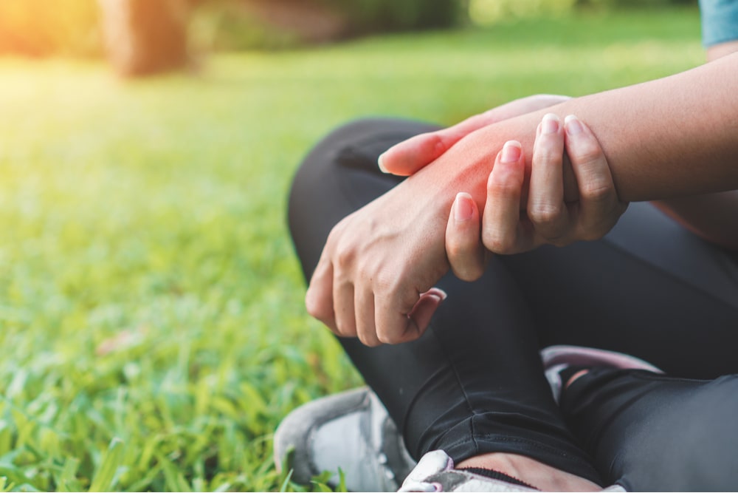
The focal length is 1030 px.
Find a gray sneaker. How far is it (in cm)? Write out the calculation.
Location: (585, 360)
Edge pixels: (544, 364), (659, 369)
Size in the image = √((659 − 544)² + (369 − 364)²) = 115 px
True size ≈ 7.0 cm
Distance from the camera = focal length × true size ÷ size in the image = 1030 × 7.0 ÷ 115 = 62.7 cm
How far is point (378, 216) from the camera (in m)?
0.564
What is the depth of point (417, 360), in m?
0.585
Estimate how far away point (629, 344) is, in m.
0.649
